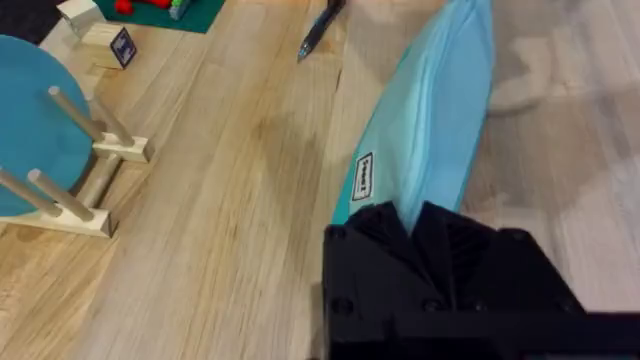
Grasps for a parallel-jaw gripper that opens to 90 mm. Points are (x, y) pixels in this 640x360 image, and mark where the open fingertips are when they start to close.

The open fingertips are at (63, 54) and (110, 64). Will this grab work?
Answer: No

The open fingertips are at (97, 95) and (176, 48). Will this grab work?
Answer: No

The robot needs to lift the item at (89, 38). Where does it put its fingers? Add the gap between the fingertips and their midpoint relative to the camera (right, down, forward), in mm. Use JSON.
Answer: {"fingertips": [[94, 75], [131, 33]], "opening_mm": 64, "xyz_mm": [-200, -128, 359]}

